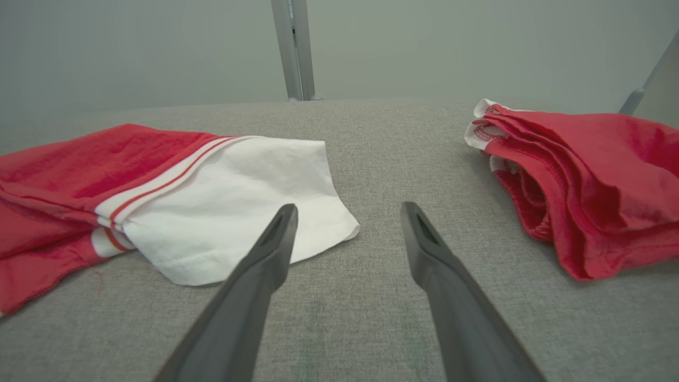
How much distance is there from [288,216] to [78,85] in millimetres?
728

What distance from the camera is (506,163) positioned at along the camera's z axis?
0.215 m

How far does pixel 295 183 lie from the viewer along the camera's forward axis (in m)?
0.179

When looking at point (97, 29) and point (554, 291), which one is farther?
point (97, 29)

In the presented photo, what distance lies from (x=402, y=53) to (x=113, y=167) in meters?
0.531

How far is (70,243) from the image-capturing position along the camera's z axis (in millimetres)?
161

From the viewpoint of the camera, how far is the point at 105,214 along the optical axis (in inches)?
5.68

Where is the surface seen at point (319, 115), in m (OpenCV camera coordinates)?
(-0.022, -0.089, 0.303)

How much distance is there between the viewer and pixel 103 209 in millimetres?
145

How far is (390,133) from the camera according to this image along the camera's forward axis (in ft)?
0.886

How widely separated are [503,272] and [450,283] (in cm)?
10.6

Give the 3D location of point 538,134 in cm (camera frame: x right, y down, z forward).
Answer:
(13.3, -3.8, 17.1)

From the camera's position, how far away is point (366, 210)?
188mm

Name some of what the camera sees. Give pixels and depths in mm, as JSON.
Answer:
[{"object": "white sleeve", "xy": [238, 213], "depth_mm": 167}]

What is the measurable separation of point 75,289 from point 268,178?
13.5cm

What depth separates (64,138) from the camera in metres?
0.298

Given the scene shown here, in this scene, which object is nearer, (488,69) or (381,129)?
(381,129)

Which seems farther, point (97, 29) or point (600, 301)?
point (97, 29)
